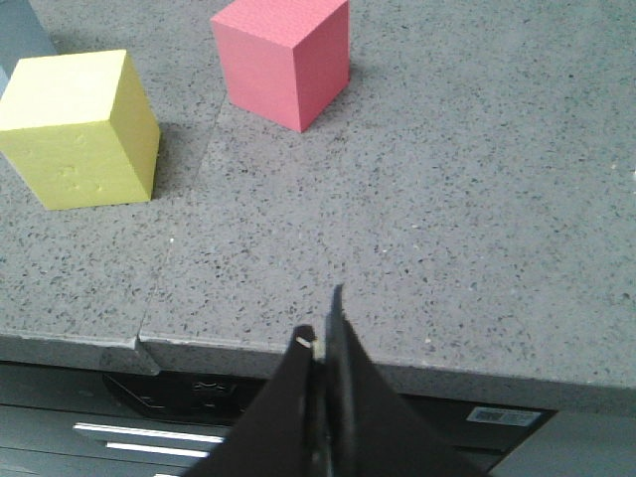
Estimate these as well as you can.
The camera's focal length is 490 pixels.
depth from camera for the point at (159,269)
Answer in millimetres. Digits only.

259

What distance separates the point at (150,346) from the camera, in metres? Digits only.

0.241

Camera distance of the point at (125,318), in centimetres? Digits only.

24.3

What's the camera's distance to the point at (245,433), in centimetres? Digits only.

7.2

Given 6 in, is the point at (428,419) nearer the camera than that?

No.

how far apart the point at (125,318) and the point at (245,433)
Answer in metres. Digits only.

0.191

